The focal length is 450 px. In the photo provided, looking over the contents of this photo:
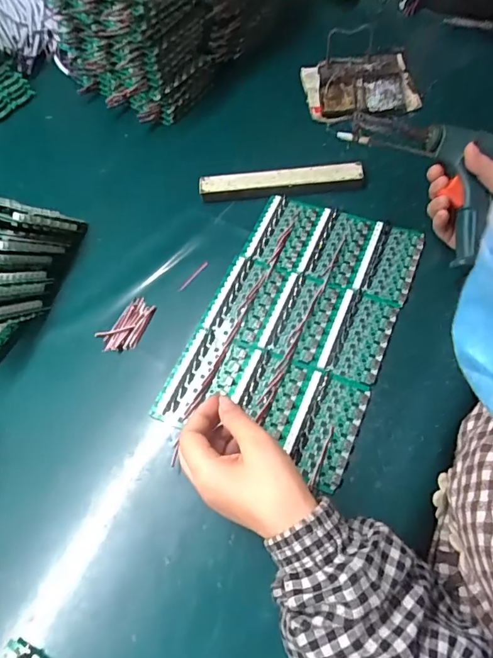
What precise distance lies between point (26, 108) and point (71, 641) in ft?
2.266

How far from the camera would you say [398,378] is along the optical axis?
17.07 inches

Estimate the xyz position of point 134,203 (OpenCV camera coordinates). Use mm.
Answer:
(-141, -158, 571)

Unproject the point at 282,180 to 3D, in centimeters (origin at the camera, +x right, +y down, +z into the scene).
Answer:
(4.4, -18.1, 55.3)

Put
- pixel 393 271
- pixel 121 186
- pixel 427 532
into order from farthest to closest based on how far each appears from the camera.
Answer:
pixel 121 186 > pixel 393 271 > pixel 427 532

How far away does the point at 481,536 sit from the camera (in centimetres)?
27.7

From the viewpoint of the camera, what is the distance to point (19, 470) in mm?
435

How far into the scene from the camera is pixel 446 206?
1.459 feet

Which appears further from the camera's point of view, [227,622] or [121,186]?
[121,186]

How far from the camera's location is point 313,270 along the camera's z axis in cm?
49.9

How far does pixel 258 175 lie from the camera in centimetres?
55.7

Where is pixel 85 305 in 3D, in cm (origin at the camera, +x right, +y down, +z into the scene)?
(-17.9, -2.6, 50.5)

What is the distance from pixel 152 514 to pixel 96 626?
0.298 feet

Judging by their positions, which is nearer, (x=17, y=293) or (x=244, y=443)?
(x=244, y=443)

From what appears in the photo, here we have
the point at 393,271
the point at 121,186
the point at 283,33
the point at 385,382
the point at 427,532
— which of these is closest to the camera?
the point at 427,532

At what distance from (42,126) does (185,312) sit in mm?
397

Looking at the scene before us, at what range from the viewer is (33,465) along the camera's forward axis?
17.30 inches

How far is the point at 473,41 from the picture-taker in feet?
2.069

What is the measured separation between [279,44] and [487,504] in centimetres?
68.9

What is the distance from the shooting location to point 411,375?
434mm

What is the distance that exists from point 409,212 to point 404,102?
17.6 centimetres

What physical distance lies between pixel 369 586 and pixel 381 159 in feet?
1.544

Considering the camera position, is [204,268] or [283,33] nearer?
[204,268]
